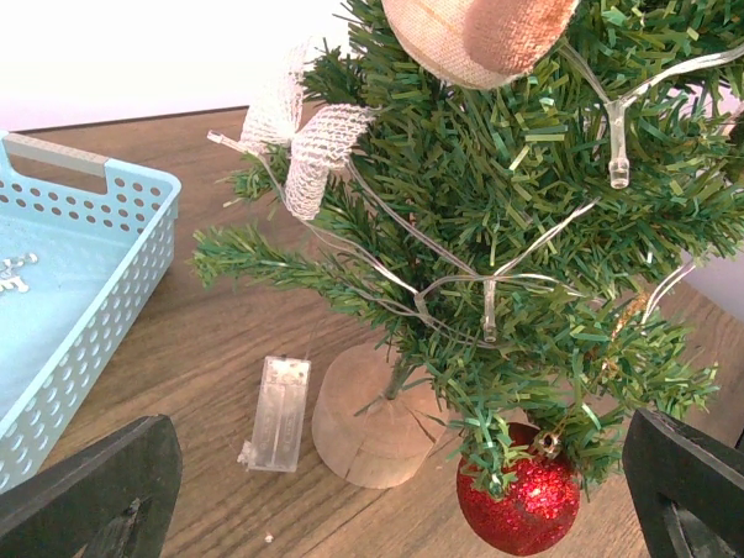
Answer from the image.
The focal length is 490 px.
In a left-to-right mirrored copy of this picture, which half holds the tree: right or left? left
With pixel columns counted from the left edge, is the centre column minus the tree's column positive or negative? negative
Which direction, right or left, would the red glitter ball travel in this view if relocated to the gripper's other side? left
